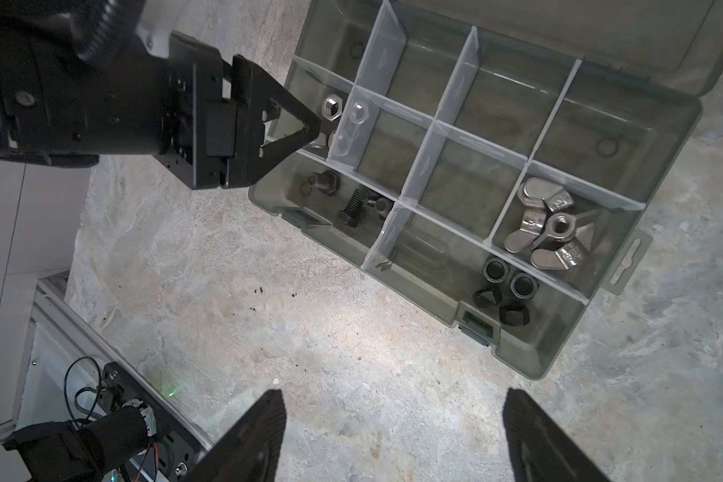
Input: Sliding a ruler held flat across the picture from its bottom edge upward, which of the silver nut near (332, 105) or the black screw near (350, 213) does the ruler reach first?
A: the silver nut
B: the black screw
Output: B
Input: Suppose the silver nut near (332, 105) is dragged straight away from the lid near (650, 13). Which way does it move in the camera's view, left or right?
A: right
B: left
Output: B
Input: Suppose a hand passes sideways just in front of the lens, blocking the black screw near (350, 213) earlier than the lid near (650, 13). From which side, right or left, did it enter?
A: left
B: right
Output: A
